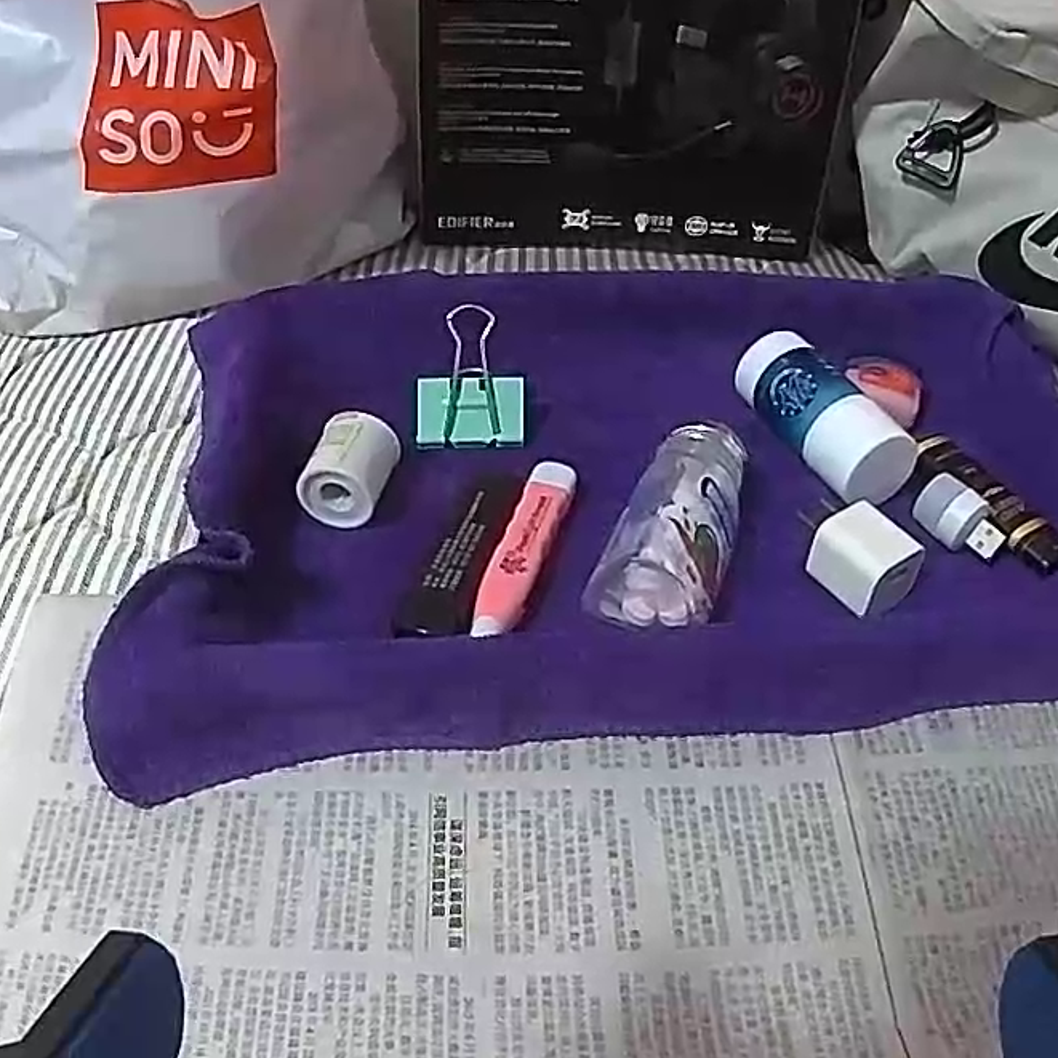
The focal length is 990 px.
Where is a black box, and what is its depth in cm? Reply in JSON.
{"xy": [641, 29], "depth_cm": 39.3}
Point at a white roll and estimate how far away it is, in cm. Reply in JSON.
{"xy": [346, 471], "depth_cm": 32.1}
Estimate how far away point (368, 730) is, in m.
0.278
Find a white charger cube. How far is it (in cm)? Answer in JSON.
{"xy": [866, 557], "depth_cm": 31.2}
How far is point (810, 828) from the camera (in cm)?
28.1
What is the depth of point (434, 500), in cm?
35.2
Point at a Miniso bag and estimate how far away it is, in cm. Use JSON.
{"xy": [160, 29], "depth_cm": 30.7}
